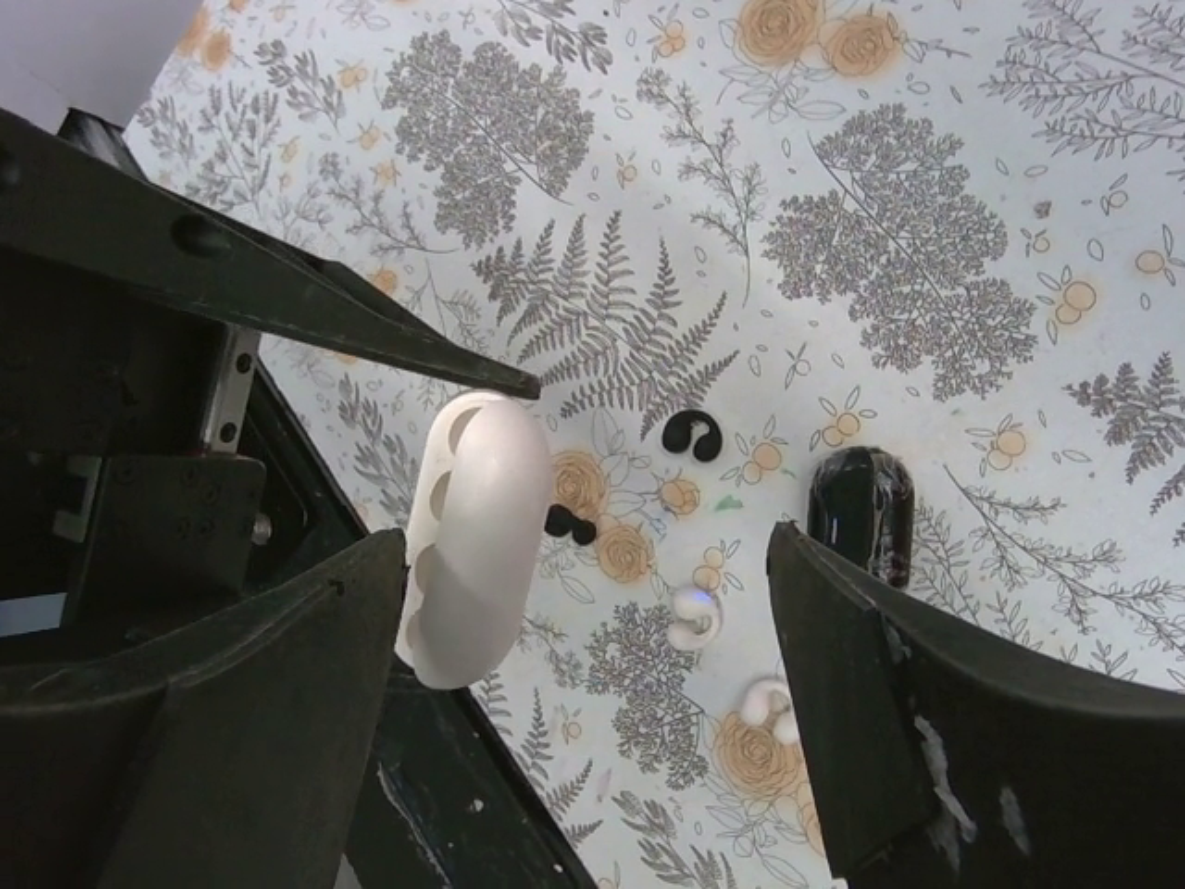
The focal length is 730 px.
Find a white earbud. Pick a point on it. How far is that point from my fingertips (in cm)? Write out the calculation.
Where the fingertips would meet: pixel (586, 546), depth ≈ 14.9 cm
White earbud: pixel (697, 610), depth ≈ 31.8 cm
Ahead = object depth - fingertip depth = 31.8 - 14.9 = 16.9 cm
Right of the fingertips ≈ 4.7 cm
Down from the fingertips ≈ 5.0 cm
Distance = √(ahead² + right² + down²) = √(16.9² + 4.7² + 5.0²) = 18.2 cm
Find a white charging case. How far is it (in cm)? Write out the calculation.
Position in the image: (484, 489)
Edges: (439, 687), (505, 396)
Span in the image = √((505 - 439)² + (687 - 396)²) = 298 px
Real span ≈ 6.7 cm
Depth = focal length · real span / span in the image = 730 · 6.7 / 298 = 16.4 cm
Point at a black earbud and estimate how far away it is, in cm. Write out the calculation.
Position in the image: (676, 434)
Edges: (664, 425), (723, 442)
Span in the image = √((723 - 664)² + (442 - 425)²) = 61 px
Real span ≈ 2.7 cm
Depth = focal length · real span / span in the image = 730 · 2.7 / 61 = 32.3 cm
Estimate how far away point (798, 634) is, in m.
0.130
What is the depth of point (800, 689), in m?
0.128
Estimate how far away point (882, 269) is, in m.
0.304
